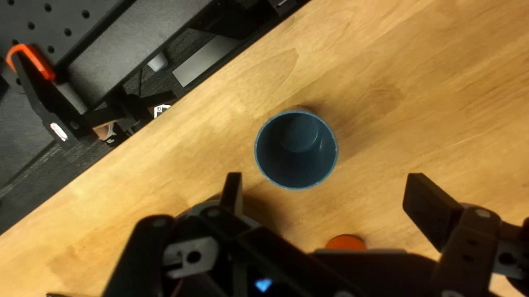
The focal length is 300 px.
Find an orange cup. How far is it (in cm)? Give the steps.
Pixel: (346, 242)
Edges: (328, 241), (364, 242)
Span in pixels = √((364 − 328)² + (242 − 241)²) = 36 px
True span ≈ 4.6 cm
Depth = focal length × true span / span in pixels = 300 × 4.6 / 36 = 38.3 cm
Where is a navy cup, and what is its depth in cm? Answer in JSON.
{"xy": [296, 149], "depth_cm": 36.7}
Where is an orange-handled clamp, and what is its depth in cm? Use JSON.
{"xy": [31, 62], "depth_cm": 28.1}
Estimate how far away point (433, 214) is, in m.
0.133
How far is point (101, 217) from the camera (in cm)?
43.5
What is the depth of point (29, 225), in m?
0.457
